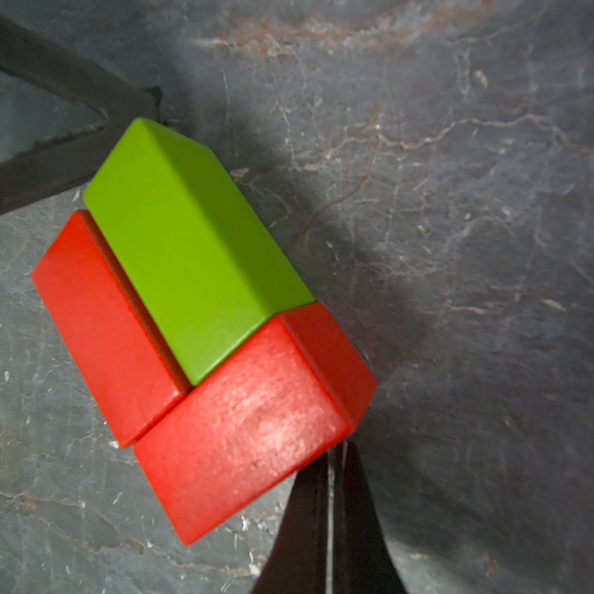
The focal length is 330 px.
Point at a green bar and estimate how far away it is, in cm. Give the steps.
Position in the image: (214, 277)
Opposite edges: (117, 144), (250, 336)
Size in the image = sqrt((250 - 117)^2 + (336 - 144)^2) = 234 px
Actual size: about 6.0 cm
Depth = focal length * actual size / size in the image = 330 * 6.0 / 234 = 8.5 cm
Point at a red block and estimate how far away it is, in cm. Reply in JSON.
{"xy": [283, 401], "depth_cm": 7.5}
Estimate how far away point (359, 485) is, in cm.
7.6
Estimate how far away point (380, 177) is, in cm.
9.6
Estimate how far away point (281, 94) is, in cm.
10.5
